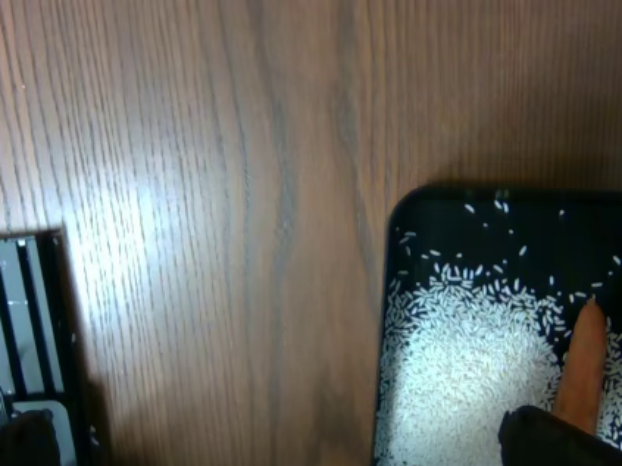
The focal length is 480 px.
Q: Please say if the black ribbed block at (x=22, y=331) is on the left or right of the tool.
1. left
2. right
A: 1.
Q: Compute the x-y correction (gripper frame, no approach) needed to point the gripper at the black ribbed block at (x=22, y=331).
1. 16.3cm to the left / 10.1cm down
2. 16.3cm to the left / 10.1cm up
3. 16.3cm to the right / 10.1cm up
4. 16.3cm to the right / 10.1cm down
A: 1.
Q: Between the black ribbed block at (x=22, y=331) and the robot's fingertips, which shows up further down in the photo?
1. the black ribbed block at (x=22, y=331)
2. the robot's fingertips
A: 2.
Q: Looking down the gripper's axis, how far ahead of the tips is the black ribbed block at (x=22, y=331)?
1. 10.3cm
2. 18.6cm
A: 2.
